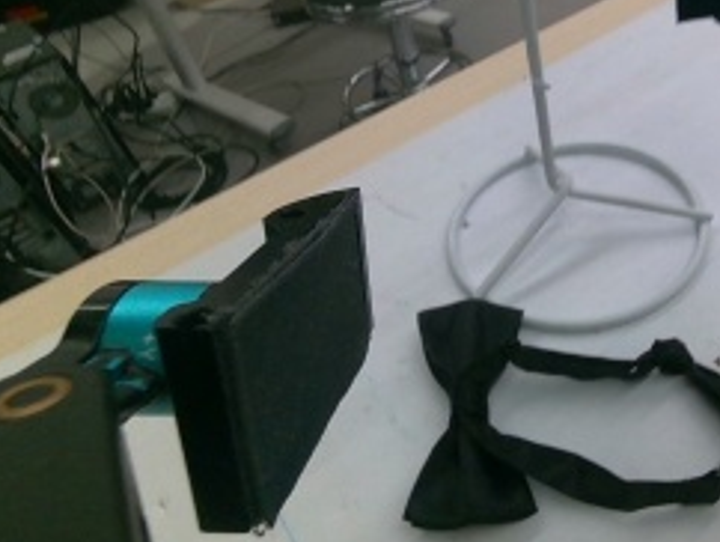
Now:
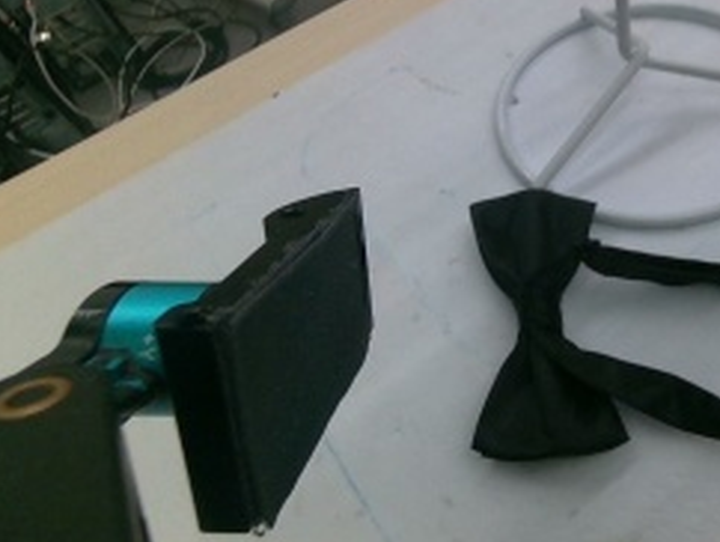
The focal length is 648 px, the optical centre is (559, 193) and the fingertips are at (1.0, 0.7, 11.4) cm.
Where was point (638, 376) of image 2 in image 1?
[546, 455]
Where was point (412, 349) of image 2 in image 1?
[362, 437]
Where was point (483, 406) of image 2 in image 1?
[415, 483]
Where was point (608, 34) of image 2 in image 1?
[542, 169]
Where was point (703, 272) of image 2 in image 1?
[610, 368]
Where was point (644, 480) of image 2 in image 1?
out of view
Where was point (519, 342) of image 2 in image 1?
[449, 427]
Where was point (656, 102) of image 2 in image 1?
[581, 226]
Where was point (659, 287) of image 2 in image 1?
[572, 382]
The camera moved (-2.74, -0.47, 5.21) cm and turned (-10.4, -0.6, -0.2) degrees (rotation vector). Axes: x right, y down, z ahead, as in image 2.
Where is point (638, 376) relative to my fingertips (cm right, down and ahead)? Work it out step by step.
Same point in image 1: (546, 455)
Lens distortion: small
Corrected for the turn = (546, 455) rotated by (10.4, 0.6, 0.2) degrees = (553, 326)
Shift in x = 553 - 638 = -85 px
Pixels from centre = 553 - 559 = -6 px
Depth = (focal length · move right - pixels from centre · move ahead) / shift = (648 · (-2.74) - (-6) · 5.21) / (-85) = (-1775.52 - (-31.26)) / (-85) = -1744.26 / (-85) = 20.5 cm
Right of the camera = (x - centre x) · depth / focal length = (638 - 559) · 20.5 / 648 = 2.5 cm
Down from the camera = (y - centre y) · depth / focal length = (376 - 193) · 20.5 / 648 = 5.8 cm
Offset = (right, down, depth) - fingertips = (2.5, 5.8, 20.5) - (1.0, 0.7, 11.4) = (1.5, 5.1, 9.1) cm
Between the fingers? no
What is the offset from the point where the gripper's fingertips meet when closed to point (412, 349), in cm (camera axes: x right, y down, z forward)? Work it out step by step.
Same point in image 1: (362, 437)
Lens distortion: small
Corrected for the turn = (362, 437) rotated by (10.4, 0.6, 0.2) degrees = (378, 309)
Shift in y = 309 - 349 = -40 px
Pixels from centre = 309 - 193 = 116 px
Depth = (focal length · move down - pixels from centre · move ahead) / shift = (648 · (-0.47) - 116 · 5.21) / (-40) = (-304.56 - 604.36) / (-40) = -908.92 / (-40) = 22.7 cm
Right of the camera = (x - centre x) · depth / focal length = (412 - 559) · 22.7 / 648 = -5.1 cm
Down from the camera = (y - centre y) · depth / focal length = (349 - 193) · 22.7 / 648 = 5.5 cm
Offset = (right, down, depth) - fingertips = (-5.1, 5.5, 22.7) - (1.0, 0.7, 11.4) = (-6.1, 4.8, 11.3) cm
Between the fingers? no
